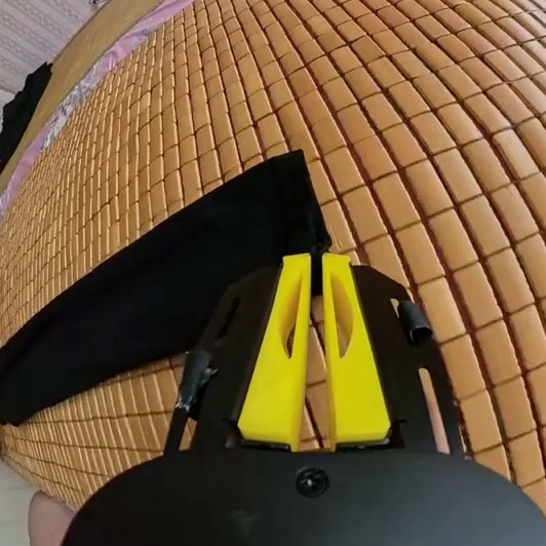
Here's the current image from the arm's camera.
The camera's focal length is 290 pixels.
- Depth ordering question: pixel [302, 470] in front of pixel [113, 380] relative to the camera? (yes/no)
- yes
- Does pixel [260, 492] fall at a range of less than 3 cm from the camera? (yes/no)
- no
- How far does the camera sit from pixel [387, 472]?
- 4.4 cm
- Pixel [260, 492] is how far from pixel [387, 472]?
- 2.4 cm
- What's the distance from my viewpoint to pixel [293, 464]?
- 4.9 cm
